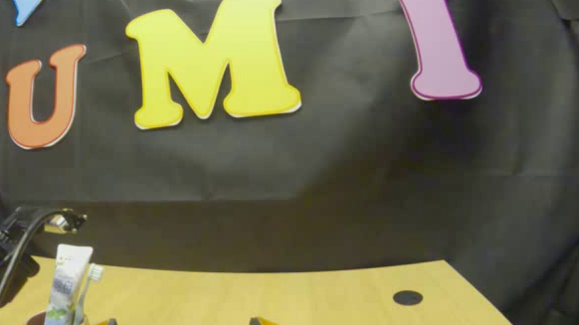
Query: I need to know if the spot at pixel (159, 202) is closer than 310 millimeters to the camera.
a. No b. Yes
Result: a.
Query: Depth to the spot at pixel (366, 236), please.
a. 1109 millimeters b. 594 millimeters c. 170 millimeters d. 318 millimeters
Result: b.
Query: From the camera, how far is the spot at pixel (376, 85)?
a. 348 millimeters b. 221 millimeters c. 866 millimeters d. 549 millimeters
Result: d.
Query: How far off is the spot at pixel (110, 64) from whoever took this picture?
a. 128 millimeters b. 617 millimeters c. 58 millimeters d. 281 millimeters
Result: b.
